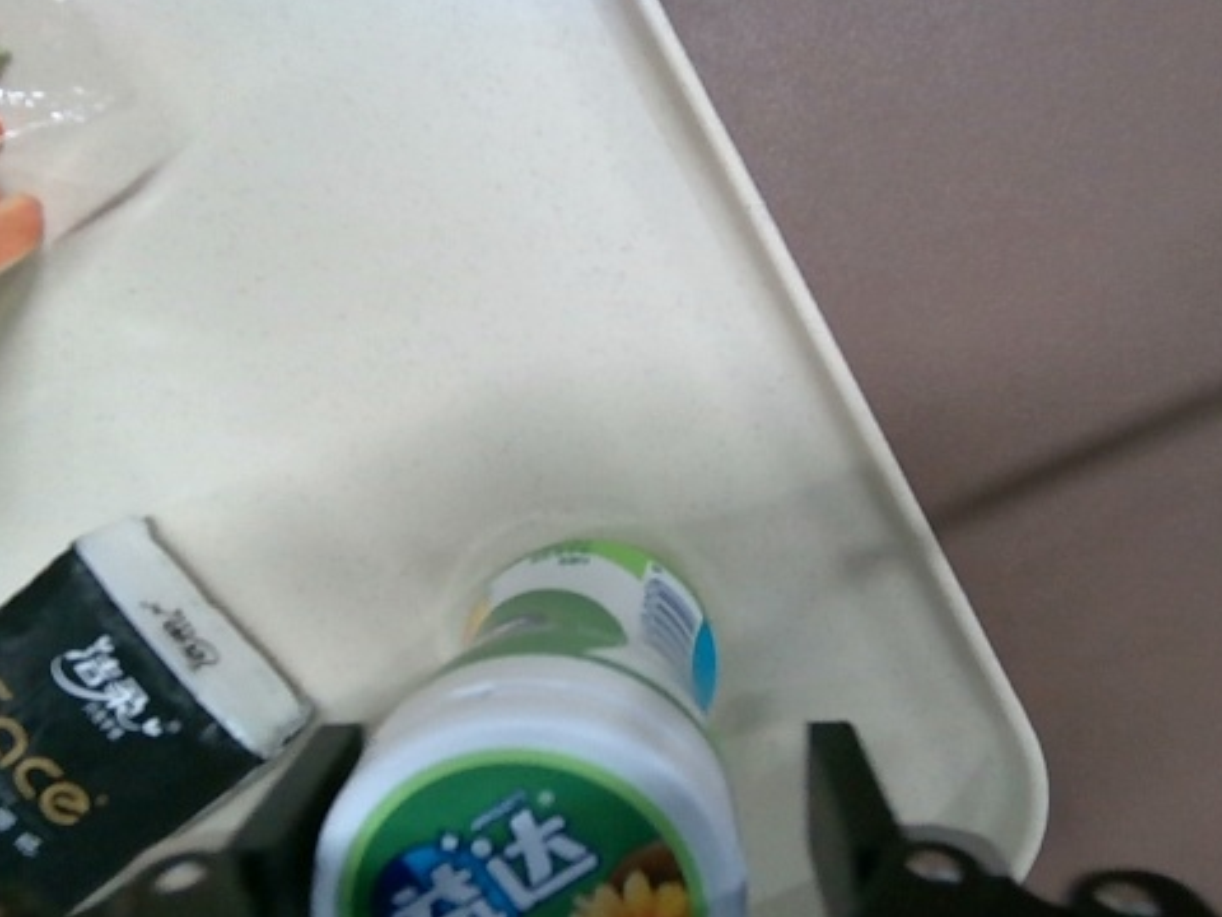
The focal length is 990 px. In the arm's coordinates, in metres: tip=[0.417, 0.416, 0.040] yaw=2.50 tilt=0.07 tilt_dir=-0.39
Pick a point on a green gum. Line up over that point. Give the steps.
Green gum: at (528, 874)
Spot straight below the gripper: (593, 751)
Gap right in the picture: about -0.002 m
Gap up in the picture: about 0.006 m, ignoring height (the point only appears below the landing spot because of the viewpoint)
Picture right, in the arm's axes = (cos(yaw), sin(yaw)) = (cos(2.50), sin(2.50)) = (-0.801, 0.598)
Picture up, in the arm's axes = (-sin(yaw), cos(yaw)) = (-0.598, -0.801)
Move = gap right * picture right + gap up * picture up = -0.002 * (-0.801, 0.598) + 0.006 * (-0.598, -0.801) = (-0.002, -0.006) m
Target = tip + move = (0.417, 0.416) + (-0.002, -0.006) = (0.415, 0.410) m
Distance to move = sqrt((-0.002)^2 + (-0.006)^2) = 0.006 m
Already lined up (within 0.02 m)? 0.006 < 0.02, so yes
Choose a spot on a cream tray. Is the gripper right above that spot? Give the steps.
Cream tray: at (337, 261)
Spot straight below the gripper: (593, 751)
Gap right in the picture: about -0.054 m
Gap up in the picture: about 0.079 m
Picture right, in the arm's axes = (cos(yaw), sin(yaw)) = (cos(2.50), sin(2.50)) = (-0.801, 0.598)
Picture up, in the arm's axes = (-sin(yaw), cos(yaw)) = (-0.598, -0.801)
Move = gap right * picture right + gap up * picture up = -0.054 * (-0.801, 0.598) + 0.079 * (-0.598, -0.801) = (-0.004, -0.096) m
Target = tip + move = (0.417, 0.416) + (-0.004, -0.096) = (0.413, 0.320) m
Distance to move = sqrt((-0.004)^2 + (-0.096)^2) = 0.096 m
Lined up (within 0.02 m)? 0.096 >= 0.02, so no
